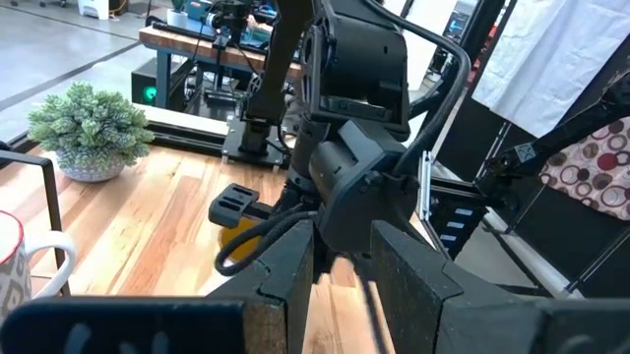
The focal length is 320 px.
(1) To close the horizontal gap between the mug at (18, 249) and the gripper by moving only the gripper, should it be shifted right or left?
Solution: Left
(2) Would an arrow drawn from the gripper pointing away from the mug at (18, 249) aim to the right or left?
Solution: Right
